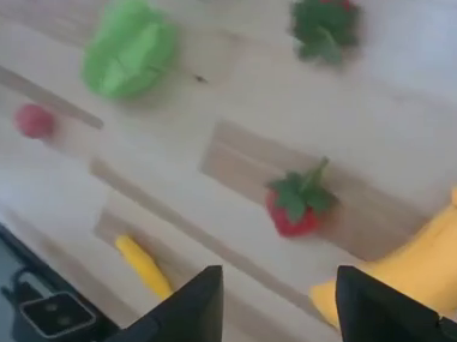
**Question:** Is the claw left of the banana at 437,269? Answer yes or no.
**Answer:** Yes

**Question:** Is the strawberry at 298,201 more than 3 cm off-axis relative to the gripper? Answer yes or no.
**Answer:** No

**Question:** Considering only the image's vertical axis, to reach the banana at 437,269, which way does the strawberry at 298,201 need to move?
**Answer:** down

